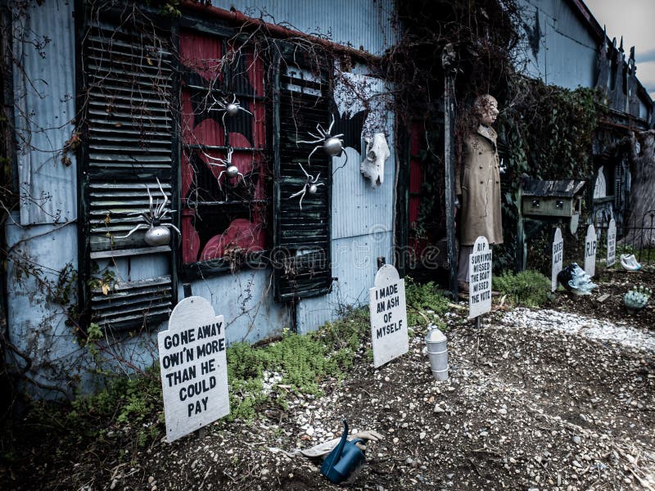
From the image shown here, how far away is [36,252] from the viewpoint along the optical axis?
319 cm

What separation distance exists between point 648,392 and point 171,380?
393cm

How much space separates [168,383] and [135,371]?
114 cm

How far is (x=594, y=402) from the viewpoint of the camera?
12.6 feet

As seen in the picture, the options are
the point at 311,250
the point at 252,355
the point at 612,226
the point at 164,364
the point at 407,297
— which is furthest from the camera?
the point at 612,226

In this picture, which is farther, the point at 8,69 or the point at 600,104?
the point at 600,104

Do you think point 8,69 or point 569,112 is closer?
point 8,69

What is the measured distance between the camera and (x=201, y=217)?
164 inches

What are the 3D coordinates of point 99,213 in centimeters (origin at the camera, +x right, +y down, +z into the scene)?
(-169, -24, 340)

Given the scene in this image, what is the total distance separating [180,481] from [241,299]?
2110 millimetres

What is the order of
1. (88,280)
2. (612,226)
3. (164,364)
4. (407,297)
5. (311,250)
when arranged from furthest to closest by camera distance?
(612,226), (407,297), (311,250), (88,280), (164,364)

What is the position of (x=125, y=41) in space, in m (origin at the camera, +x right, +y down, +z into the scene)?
(-1.53, -1.55, 3.48)

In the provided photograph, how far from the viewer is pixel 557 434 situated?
3121 millimetres

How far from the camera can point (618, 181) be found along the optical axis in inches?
556

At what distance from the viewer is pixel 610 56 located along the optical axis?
1234 cm

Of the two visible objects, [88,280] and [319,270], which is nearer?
[88,280]

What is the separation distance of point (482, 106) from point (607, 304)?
129 inches

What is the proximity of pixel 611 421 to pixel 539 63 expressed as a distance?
793cm

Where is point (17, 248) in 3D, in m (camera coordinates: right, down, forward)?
(-2.10, 0.02, 3.11)

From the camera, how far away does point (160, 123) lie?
370 cm

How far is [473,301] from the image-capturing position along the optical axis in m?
4.83

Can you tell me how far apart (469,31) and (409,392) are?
4657mm

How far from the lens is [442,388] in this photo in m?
3.69
